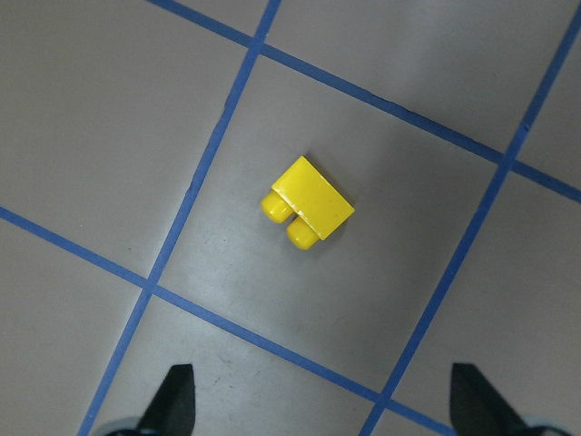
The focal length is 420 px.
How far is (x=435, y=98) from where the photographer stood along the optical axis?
0.363 metres

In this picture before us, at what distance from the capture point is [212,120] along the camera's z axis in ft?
1.231

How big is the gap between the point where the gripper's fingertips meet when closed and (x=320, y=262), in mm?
223

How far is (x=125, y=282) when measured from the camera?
0.393 meters

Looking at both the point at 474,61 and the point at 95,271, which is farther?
the point at 95,271

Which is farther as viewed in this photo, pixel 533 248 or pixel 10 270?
pixel 10 270

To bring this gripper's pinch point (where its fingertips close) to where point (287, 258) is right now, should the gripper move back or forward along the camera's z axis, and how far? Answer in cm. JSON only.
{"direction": "forward", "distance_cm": 22.3}

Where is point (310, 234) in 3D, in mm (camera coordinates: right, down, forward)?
(14, 13, 353)

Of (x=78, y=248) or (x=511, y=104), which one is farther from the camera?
(x=78, y=248)

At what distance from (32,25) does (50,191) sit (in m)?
0.149

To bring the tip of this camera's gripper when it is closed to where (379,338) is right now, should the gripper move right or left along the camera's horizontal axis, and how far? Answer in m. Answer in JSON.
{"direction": "right", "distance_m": 0.066}

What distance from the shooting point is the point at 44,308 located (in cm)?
39.9

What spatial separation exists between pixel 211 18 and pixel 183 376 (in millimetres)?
325

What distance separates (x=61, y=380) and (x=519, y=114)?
1.595 ft

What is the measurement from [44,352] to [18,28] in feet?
0.989

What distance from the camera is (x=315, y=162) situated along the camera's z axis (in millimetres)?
374

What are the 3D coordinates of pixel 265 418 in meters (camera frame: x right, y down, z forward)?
(-0.026, 0.187, 0.397)

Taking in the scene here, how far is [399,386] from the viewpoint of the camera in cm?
38.8

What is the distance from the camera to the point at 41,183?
1.273 ft

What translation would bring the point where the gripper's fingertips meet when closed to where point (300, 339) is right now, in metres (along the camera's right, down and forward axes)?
(-0.005, 0.053, 0.229)

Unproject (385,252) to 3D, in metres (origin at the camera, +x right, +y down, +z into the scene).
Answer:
(0.083, 0.029, 0.378)

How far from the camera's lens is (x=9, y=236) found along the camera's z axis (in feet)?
1.295

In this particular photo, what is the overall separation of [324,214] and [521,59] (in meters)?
0.214

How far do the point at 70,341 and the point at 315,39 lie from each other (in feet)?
1.178

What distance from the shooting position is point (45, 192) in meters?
0.389
